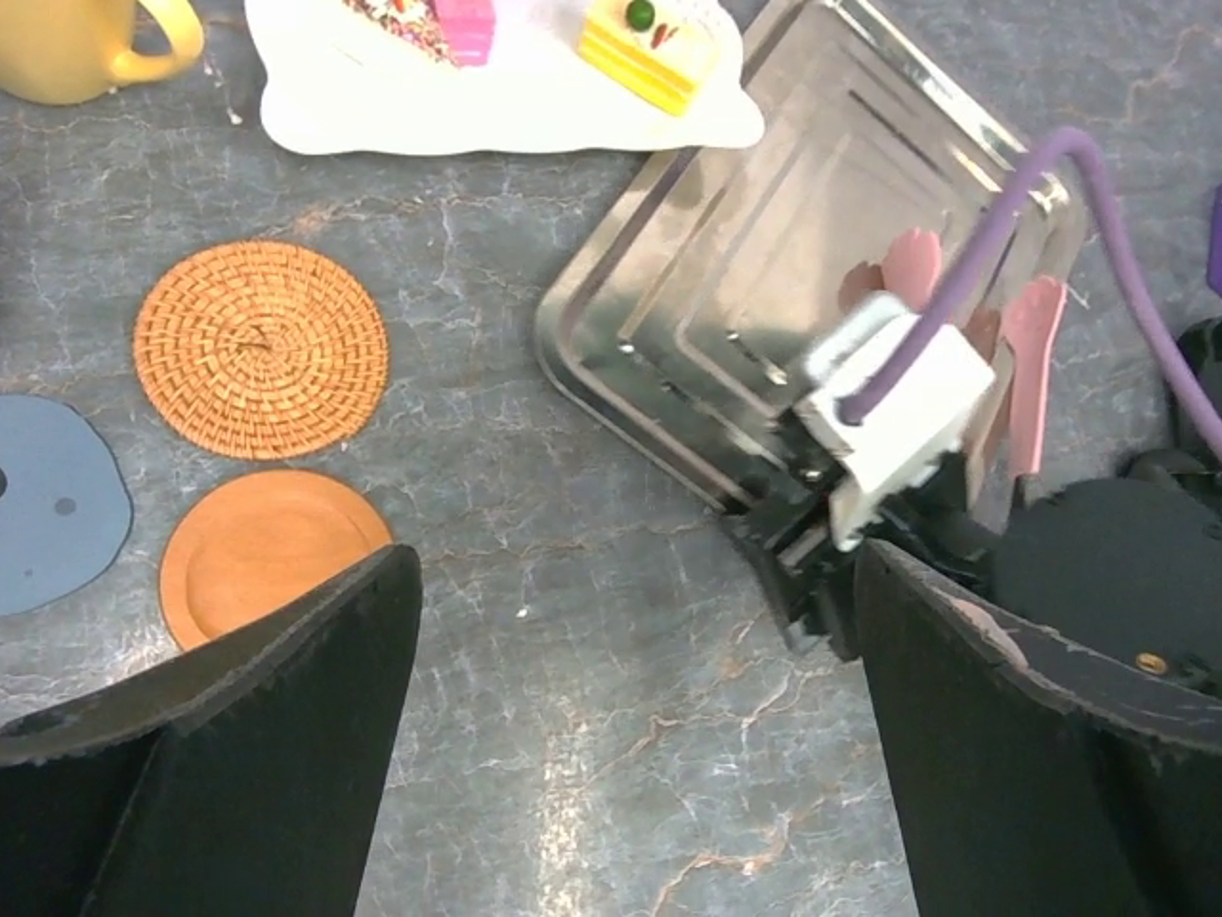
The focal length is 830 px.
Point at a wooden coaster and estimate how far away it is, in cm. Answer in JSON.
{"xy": [258, 339], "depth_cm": 34.7}
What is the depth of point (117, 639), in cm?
31.2
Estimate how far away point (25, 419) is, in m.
0.314
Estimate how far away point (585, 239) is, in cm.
42.2
